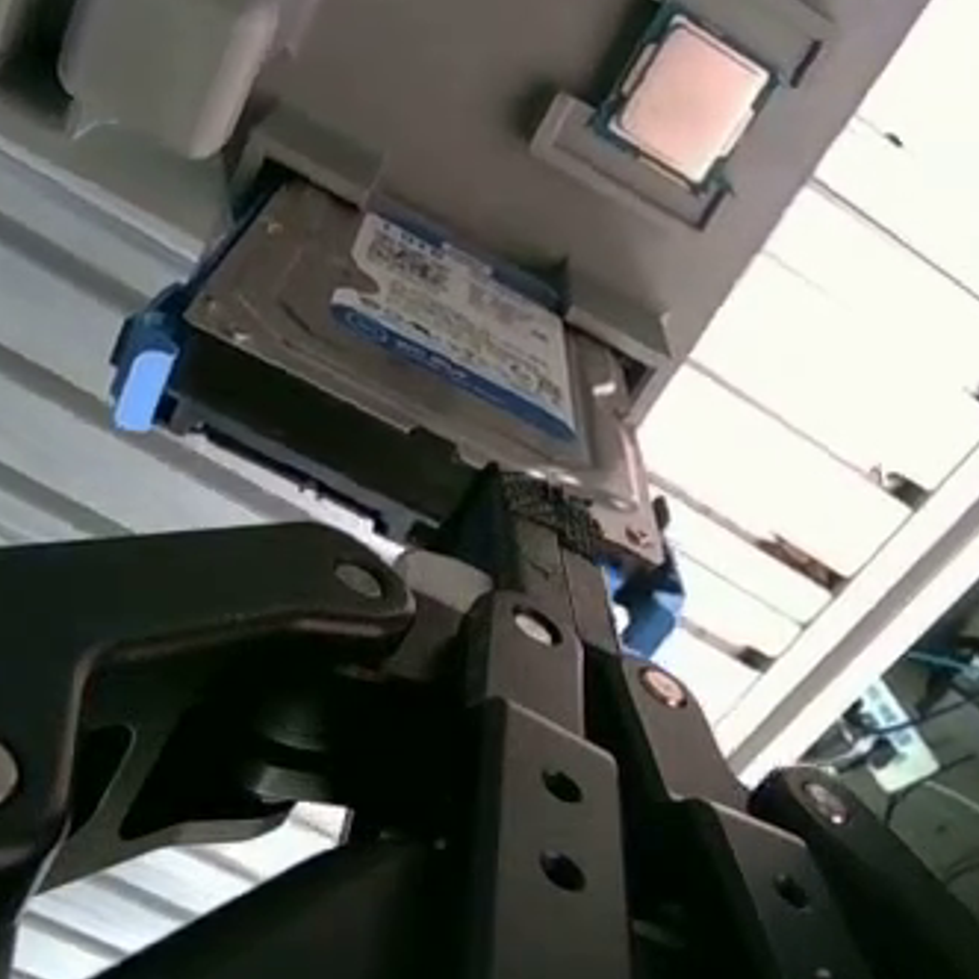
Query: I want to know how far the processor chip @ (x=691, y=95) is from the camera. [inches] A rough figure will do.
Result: 12
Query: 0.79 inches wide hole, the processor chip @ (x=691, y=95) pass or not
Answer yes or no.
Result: No
